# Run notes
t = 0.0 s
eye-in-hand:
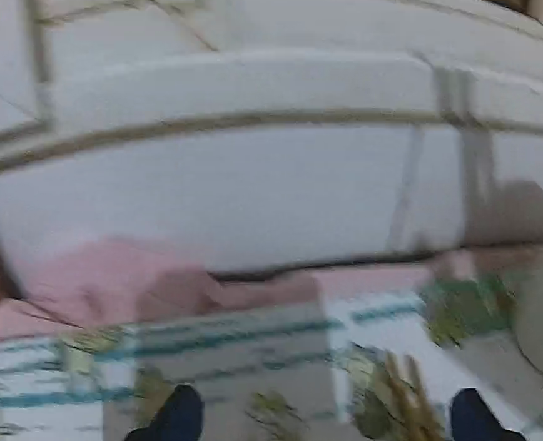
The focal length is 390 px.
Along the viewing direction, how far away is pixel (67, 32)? 15.9 cm.
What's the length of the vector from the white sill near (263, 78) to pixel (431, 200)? 12.9 cm.
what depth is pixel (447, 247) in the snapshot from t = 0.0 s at 25.8 cm.
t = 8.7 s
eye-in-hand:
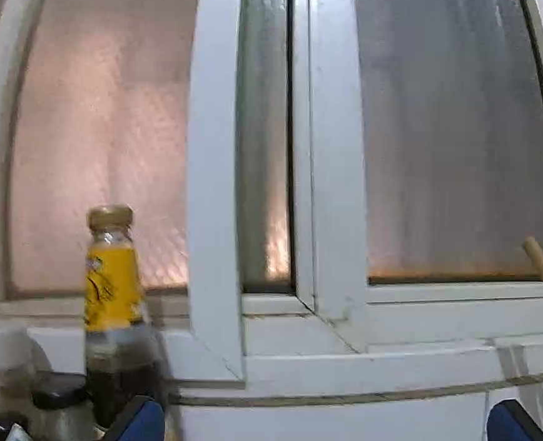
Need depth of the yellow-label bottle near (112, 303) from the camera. 22.6 cm.
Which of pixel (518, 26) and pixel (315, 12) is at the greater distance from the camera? Pixel (518, 26).
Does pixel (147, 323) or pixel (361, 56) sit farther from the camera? Pixel (361, 56).
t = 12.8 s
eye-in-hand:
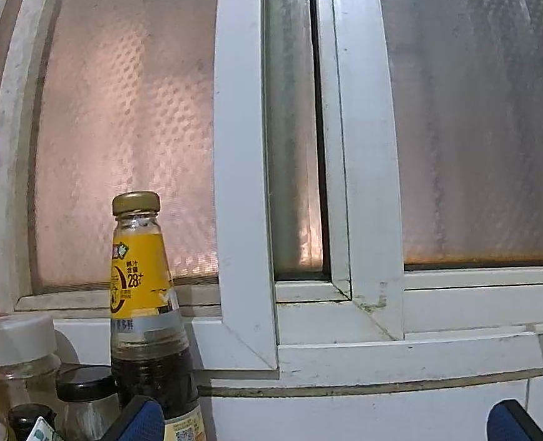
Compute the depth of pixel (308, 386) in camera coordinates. 26.8 cm.
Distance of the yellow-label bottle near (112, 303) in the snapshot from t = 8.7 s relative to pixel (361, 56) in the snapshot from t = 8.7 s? 33.0 cm.
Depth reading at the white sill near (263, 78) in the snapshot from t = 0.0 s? 18.5 cm.
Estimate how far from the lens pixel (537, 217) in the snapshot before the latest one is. 34.7 cm.
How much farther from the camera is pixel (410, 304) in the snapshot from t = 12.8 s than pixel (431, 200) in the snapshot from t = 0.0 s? 8.2 cm.
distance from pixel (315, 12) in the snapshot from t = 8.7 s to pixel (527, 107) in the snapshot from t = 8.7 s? 25.7 cm.
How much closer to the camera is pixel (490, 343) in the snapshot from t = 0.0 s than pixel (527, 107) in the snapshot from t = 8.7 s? 16.9 cm.
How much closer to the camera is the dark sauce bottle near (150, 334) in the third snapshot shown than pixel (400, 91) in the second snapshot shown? 14.7 cm.
